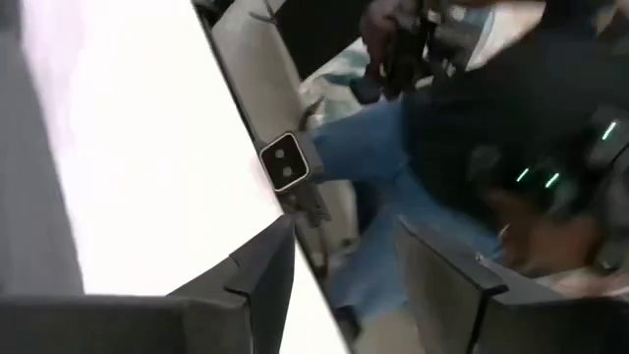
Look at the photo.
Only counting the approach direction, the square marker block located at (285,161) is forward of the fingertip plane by eighteen centimetres.
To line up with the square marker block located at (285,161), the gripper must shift left.
